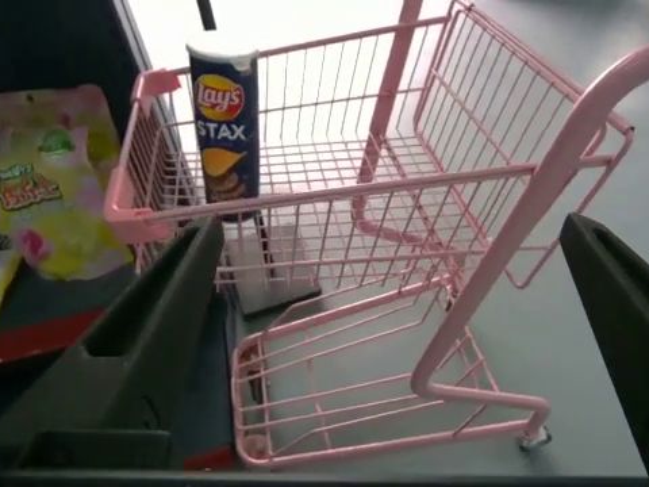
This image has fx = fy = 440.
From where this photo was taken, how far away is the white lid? 16.7 inches.
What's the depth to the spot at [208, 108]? 17.8 inches.
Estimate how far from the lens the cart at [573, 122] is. 13.2 inches.
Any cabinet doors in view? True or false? False.
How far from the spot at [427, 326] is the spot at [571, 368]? 14.5 inches.
